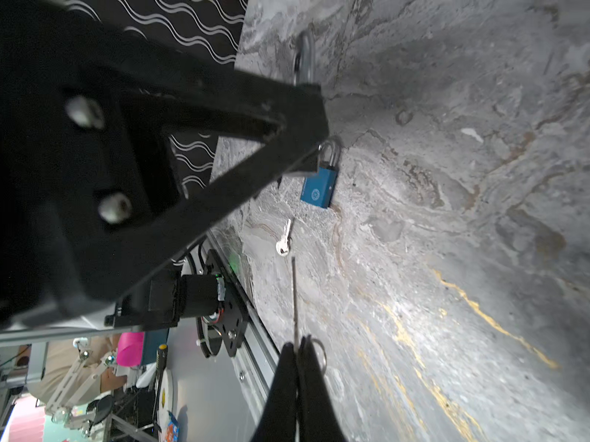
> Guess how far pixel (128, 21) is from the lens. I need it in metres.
0.473 m
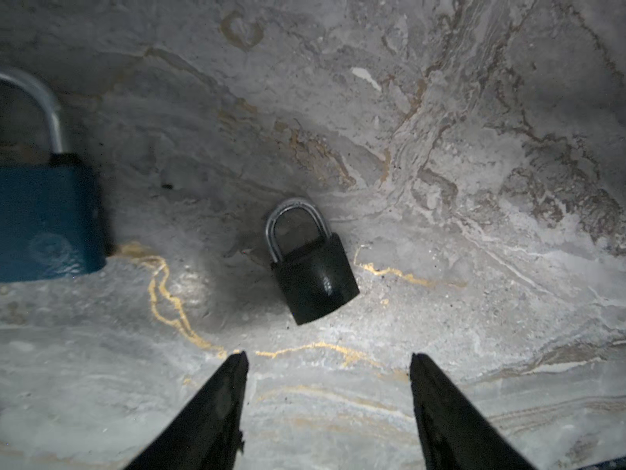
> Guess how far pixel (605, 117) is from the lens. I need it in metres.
0.133 m
